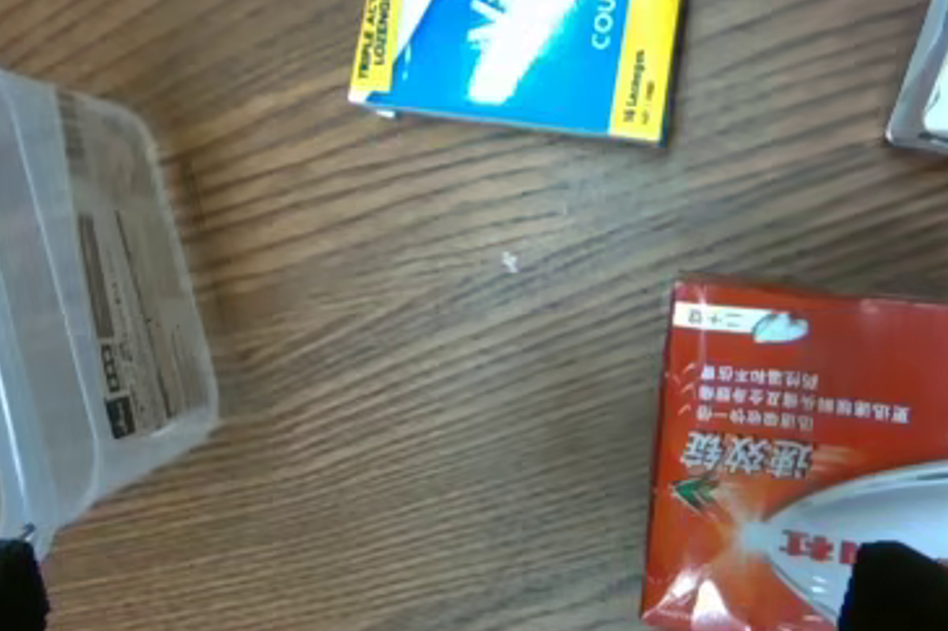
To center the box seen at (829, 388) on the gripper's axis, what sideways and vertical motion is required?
9.2 cm right, 3.2 cm down
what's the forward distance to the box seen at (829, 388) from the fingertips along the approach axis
9.5 cm
